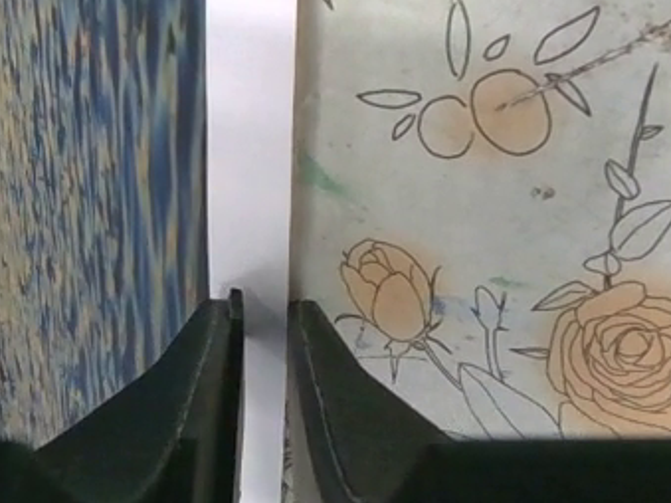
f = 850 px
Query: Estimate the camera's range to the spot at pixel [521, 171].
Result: Approx. 4.9 inches
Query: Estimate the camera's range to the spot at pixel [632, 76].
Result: Approx. 4.4 inches
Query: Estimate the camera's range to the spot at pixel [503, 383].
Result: Approx. 5.6 inches
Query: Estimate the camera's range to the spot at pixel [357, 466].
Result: Approx. 3.0 inches
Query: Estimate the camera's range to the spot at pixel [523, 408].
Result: Approx. 5.6 inches
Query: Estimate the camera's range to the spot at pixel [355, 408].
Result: Approx. 3.7 inches
